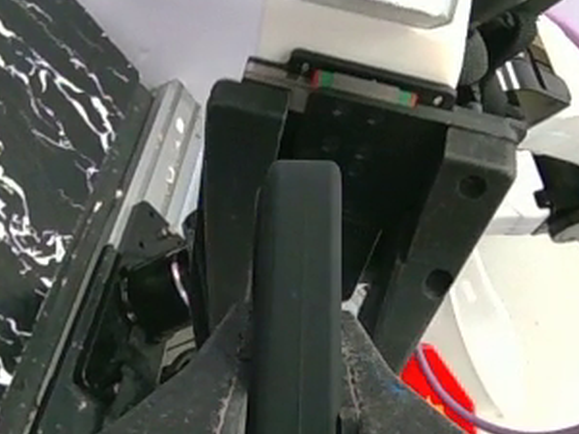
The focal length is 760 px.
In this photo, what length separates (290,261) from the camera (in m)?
0.106

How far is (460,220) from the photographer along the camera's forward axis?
0.702 feet

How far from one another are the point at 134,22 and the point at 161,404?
708 mm

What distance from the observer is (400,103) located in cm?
21.0

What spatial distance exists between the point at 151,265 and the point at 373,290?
36.8 centimetres

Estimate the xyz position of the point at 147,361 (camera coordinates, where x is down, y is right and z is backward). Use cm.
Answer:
(11.2, -11.0, -58.7)

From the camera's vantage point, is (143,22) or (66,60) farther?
(143,22)

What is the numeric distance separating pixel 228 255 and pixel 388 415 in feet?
0.450

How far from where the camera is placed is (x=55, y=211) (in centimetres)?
57.4

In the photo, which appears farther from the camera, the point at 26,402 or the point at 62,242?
the point at 62,242

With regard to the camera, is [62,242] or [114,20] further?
[114,20]

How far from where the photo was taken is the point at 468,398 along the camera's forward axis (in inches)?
41.87

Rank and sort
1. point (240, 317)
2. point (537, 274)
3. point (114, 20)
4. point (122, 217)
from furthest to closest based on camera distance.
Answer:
point (537, 274), point (114, 20), point (122, 217), point (240, 317)

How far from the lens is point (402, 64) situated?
0.210m

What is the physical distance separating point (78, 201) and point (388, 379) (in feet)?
1.746

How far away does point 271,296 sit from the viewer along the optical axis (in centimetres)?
10.3

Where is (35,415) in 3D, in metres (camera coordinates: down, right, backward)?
(0.128, -0.163, -0.485)

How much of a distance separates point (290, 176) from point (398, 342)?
12.2cm

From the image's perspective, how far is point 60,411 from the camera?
50.3 centimetres

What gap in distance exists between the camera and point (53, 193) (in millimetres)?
579

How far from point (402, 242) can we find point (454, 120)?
3.9 centimetres

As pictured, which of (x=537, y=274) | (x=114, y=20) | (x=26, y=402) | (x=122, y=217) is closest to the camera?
(x=26, y=402)

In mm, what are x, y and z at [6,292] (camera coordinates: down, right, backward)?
(50, -187, -502)
